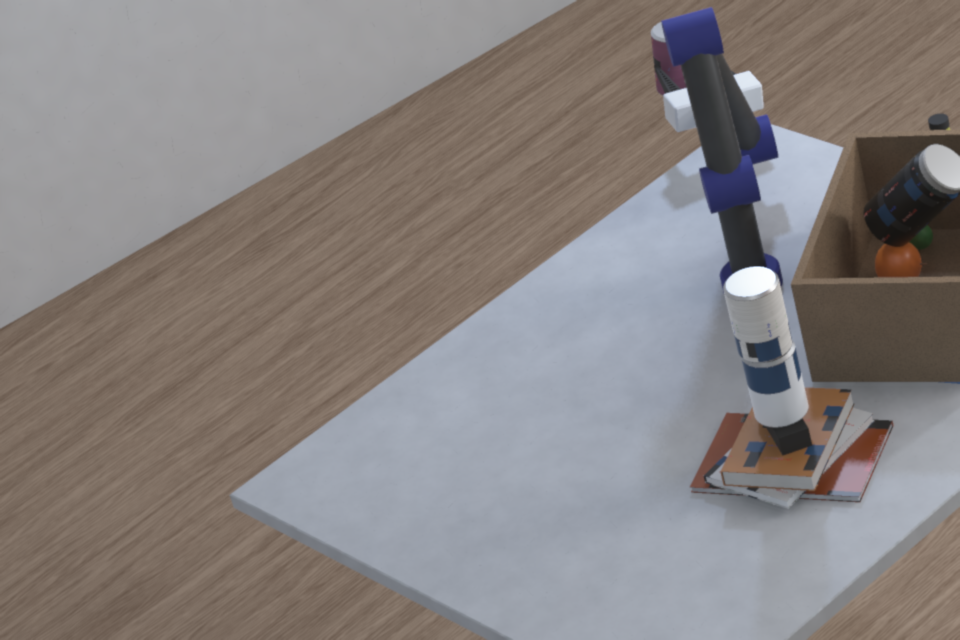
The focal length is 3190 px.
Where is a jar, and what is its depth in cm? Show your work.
Location: (914, 196)
Edges: (896, 175), (935, 215)
Apparent span = √((935 − 896)² + (215 − 175)²) = 56 px
Real span ≈ 7.9 cm
Distance from the camera = focal length × real span / apparent span = 3190 × 7.9 / 56 = 450.0 cm
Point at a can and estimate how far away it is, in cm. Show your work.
Location: (777, 390)
Edges: (749, 392), (802, 380)
Apparent span = √((802 − 749)² + (392 − 380)²) = 54 px
Real span ≈ 7.3 cm
Distance from the camera = focal length × real span / apparent span = 3190 × 7.3 / 54 = 431.2 cm
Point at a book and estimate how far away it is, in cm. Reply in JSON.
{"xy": [796, 467], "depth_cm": 427.0}
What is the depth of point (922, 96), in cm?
671.8
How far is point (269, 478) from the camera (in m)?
4.62
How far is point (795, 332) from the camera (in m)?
4.61
